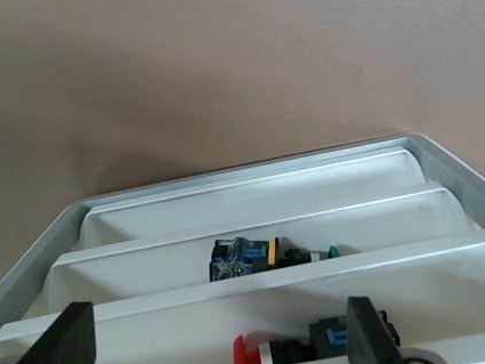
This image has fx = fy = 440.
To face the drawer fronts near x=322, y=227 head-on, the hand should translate 0.054 meters to the right and 0.001 meters up.
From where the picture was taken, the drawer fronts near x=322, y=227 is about 0.272 meters away.
